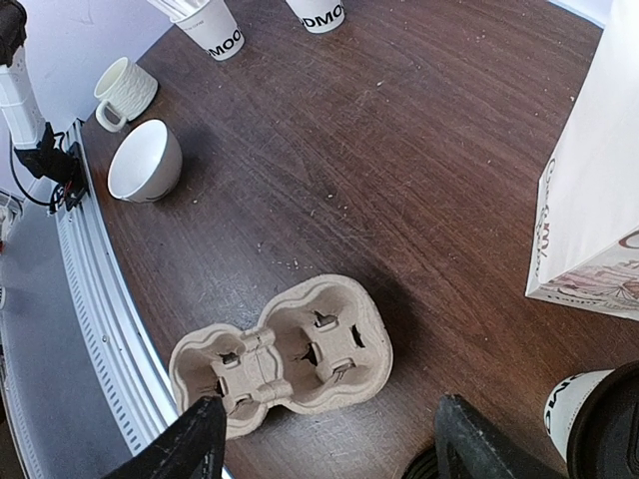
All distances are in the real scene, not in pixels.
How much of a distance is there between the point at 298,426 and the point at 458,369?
153mm

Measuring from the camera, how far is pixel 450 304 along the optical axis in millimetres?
269

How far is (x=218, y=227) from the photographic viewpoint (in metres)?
0.380

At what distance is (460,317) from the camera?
0.263 metres

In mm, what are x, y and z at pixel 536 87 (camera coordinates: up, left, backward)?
(164, -233, -297)

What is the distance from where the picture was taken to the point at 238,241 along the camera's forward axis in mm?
362

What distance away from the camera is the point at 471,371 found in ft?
0.806

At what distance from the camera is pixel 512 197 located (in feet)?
0.906

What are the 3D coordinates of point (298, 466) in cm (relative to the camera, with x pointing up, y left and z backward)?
(-21.4, 2.5, -26.5)

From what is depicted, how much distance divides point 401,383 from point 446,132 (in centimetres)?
24.4

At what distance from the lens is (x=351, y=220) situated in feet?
1.063

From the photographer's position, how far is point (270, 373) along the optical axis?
25.9 cm

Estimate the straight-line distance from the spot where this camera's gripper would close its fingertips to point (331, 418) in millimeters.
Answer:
209

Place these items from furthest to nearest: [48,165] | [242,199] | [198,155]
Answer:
[48,165] → [198,155] → [242,199]

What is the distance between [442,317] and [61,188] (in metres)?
0.720

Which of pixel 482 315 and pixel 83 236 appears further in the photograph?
pixel 83 236

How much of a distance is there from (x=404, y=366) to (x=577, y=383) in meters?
0.142

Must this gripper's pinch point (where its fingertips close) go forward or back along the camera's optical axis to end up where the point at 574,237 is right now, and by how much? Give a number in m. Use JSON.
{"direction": "forward", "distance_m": 0.055}

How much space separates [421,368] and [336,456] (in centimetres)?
11.0

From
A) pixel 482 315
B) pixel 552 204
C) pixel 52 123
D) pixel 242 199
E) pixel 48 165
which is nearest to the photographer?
pixel 552 204

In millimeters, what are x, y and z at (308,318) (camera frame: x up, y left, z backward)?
(-72, 14, -293)

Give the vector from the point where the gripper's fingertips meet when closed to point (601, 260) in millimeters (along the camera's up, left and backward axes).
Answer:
(44, -124, -26)

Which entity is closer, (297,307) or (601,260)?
(601,260)

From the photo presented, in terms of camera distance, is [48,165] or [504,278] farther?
[48,165]

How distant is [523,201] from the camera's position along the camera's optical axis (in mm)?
271

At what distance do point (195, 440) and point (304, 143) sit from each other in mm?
341

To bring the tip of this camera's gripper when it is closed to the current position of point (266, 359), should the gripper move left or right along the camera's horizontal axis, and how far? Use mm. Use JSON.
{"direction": "left", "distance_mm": 50}
